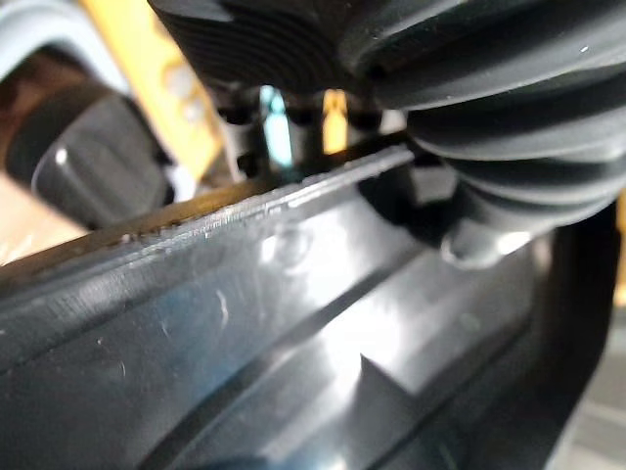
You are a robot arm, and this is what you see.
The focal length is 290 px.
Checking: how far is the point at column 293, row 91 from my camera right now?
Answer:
0.071 m.
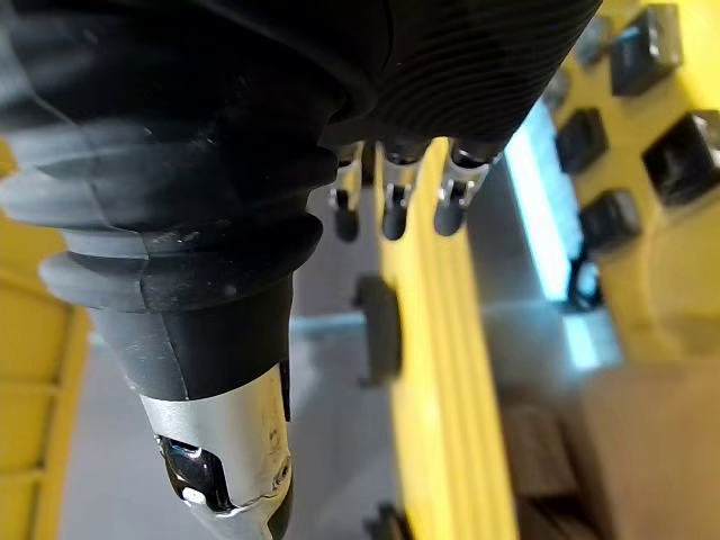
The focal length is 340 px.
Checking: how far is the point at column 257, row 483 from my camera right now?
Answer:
0.085 m.
